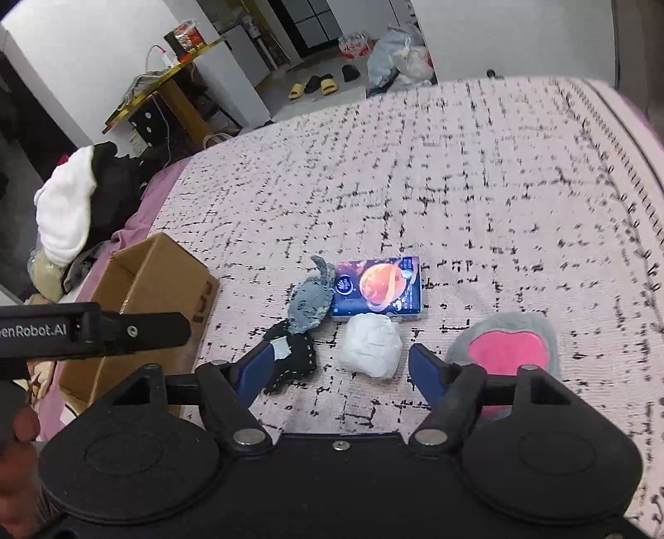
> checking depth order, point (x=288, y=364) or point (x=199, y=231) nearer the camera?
Point (x=288, y=364)
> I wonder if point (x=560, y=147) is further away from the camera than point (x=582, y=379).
Yes
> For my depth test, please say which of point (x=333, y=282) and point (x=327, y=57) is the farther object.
Point (x=327, y=57)
